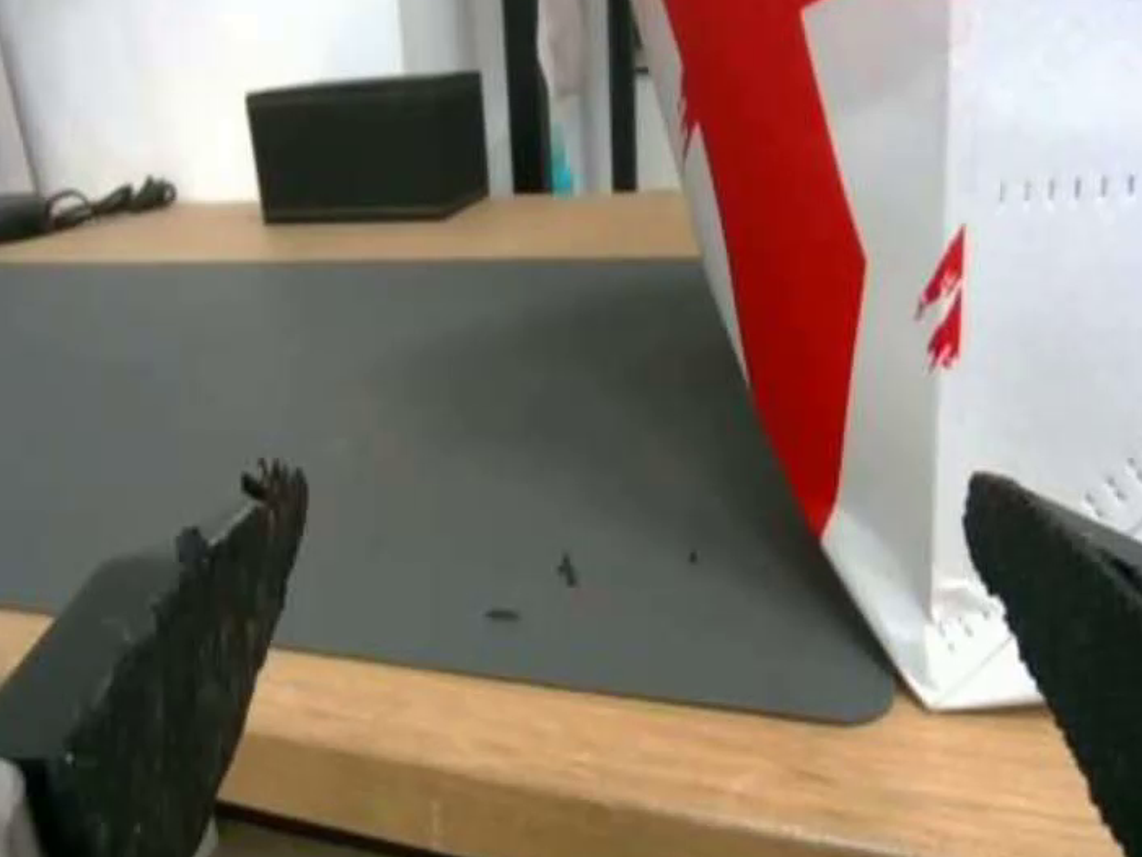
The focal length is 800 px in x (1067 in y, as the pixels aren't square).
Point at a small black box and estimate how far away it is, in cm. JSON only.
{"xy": [388, 149], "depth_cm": 75.1}
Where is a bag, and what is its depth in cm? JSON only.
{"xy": [1019, 160], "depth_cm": 20.1}
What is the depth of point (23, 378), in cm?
49.1
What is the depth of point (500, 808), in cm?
22.5
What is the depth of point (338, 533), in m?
0.324
